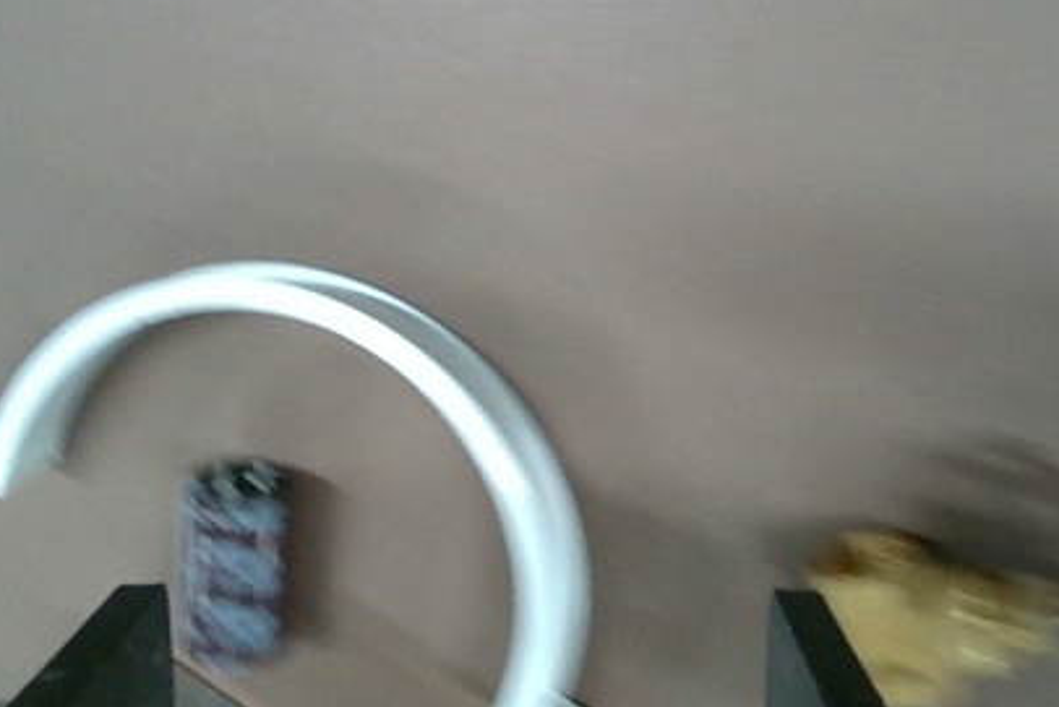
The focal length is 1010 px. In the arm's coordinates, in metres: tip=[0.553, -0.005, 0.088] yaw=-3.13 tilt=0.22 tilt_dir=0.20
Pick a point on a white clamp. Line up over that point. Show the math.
White clamp: pixel (473, 434)
Spot straight below the gripper: (569, 466)
Error right in the image ≈ -0.019 m
Error up in the image ≈ 0.013 m
Image right, in the arm's axes = (cos(yaw), sin(yaw)) = (cos(-3.13), sin(-3.13)) = (-1.000, -0.012)
Image up, in the arm's axes = (-sin(yaw), cos(yaw)) = (0.012, -1.000)
Move = error right × image right + error up × image up = -0.019 × (-1.000, -0.012) + 0.013 × (0.012, -1.000) = (0.019, -0.013) m
New position = tip + move = (0.553, -0.005) + (0.019, -0.013) = (0.572, -0.018) m
Length of the move = √(0.019² + (-0.013)²) = 0.023 m
Already lined up (within 0.02 m)? 0.023 ≥ 0.02, so no
